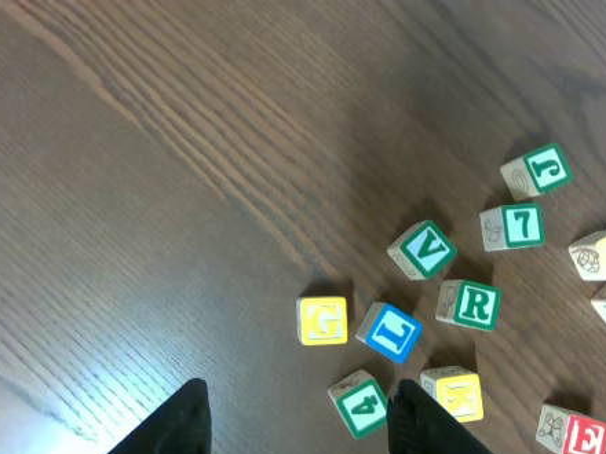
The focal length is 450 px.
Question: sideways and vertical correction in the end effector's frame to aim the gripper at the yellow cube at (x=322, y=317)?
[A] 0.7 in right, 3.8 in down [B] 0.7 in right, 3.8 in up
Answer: A

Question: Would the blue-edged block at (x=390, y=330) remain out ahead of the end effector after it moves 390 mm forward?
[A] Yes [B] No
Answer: B

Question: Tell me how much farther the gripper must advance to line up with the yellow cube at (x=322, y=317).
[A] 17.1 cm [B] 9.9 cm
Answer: A

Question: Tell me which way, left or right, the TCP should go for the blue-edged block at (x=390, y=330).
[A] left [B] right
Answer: B

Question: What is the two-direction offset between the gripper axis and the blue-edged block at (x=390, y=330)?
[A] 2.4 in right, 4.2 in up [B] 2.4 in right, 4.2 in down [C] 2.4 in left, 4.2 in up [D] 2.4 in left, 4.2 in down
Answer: B

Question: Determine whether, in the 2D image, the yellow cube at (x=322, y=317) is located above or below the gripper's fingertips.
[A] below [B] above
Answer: B

